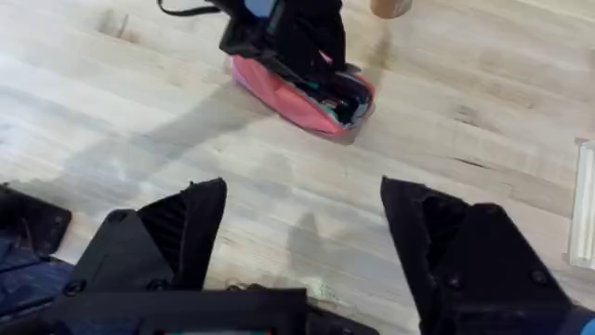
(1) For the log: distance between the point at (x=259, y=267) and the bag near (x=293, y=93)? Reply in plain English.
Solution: The vector from the point at (x=259, y=267) to the bag near (x=293, y=93) has a length of 25.9 centimeters.
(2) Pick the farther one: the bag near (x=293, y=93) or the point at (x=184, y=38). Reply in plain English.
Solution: Of the bag near (x=293, y=93) and the point at (x=184, y=38), the more remote from the camera is the point at (x=184, y=38).
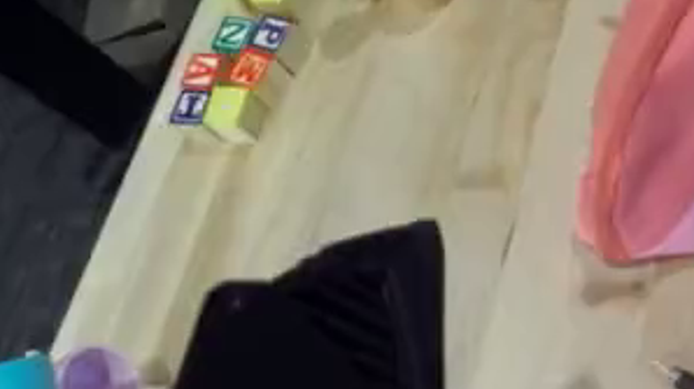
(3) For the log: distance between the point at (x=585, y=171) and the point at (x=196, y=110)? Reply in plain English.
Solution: The vector from the point at (x=585, y=171) to the point at (x=196, y=110) has a length of 31.2 centimeters.
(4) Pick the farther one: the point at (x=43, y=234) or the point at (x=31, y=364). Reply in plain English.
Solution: Of the point at (x=43, y=234) and the point at (x=31, y=364), the more remote from the camera is the point at (x=43, y=234).
